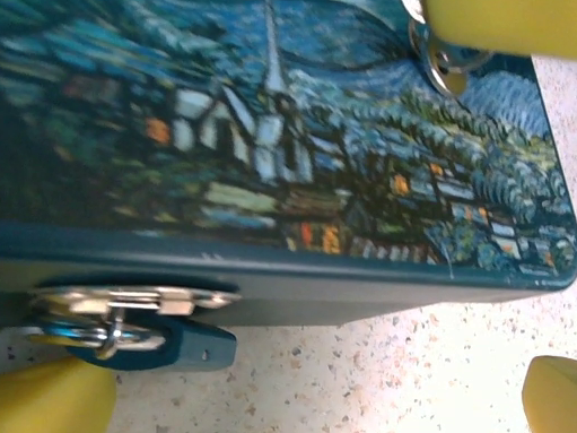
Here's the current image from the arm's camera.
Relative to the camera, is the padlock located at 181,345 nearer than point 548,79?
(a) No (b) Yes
(b)
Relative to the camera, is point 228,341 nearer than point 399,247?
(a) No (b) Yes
(a)
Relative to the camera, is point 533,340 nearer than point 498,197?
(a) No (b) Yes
(a)
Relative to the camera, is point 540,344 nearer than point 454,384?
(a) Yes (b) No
(b)
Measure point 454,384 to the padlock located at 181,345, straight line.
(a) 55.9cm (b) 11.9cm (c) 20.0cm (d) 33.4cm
(b)
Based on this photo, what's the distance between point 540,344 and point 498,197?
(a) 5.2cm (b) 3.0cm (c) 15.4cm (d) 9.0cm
(c)
